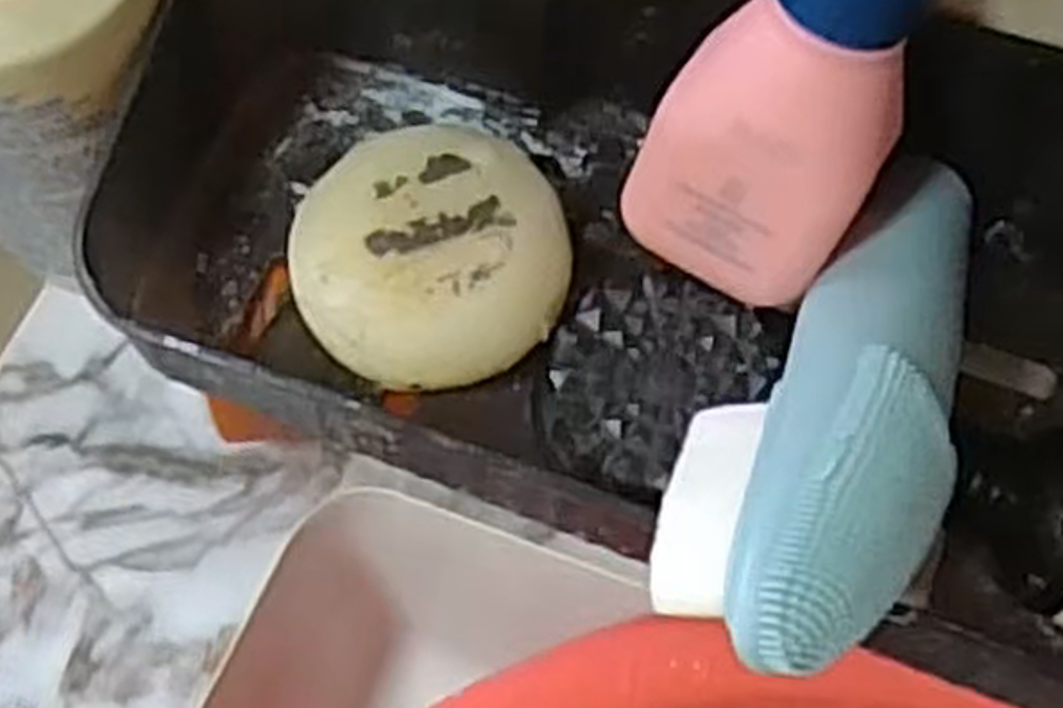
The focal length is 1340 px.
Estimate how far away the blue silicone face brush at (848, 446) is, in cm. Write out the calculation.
Opposite edges: (937, 163), (800, 675)
Real size across the view ≈ 10.0 cm
Apparent size = √((937 - 800)² + (675 - 163)²) = 530 px
Distance = focal length · real size / apparent size = 1340 · 10.0 / 530 = 25.3 cm
